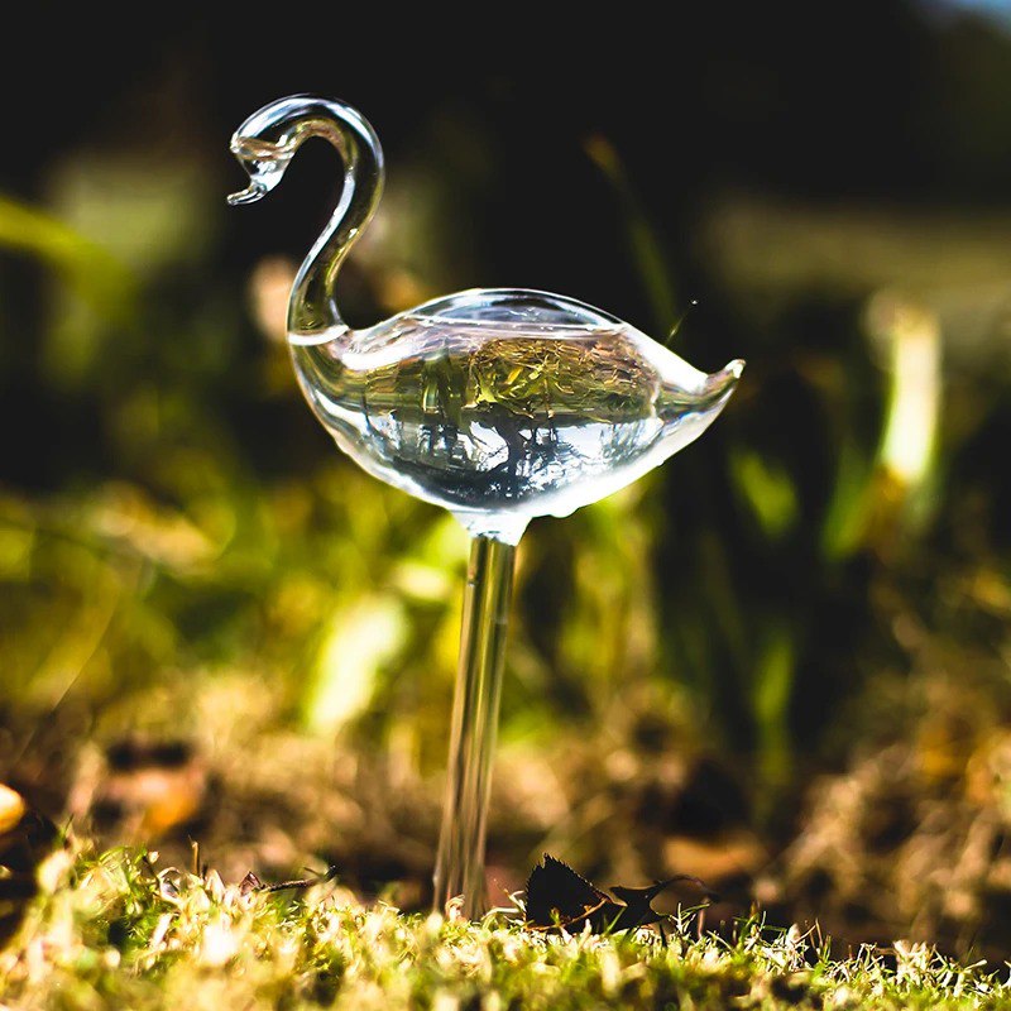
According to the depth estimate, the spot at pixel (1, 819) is 448mm from the camera.
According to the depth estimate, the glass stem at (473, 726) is 497mm from the camera.
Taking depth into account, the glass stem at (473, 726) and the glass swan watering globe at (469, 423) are 93mm apart.
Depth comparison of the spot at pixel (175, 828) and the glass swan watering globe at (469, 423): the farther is the spot at pixel (175, 828).
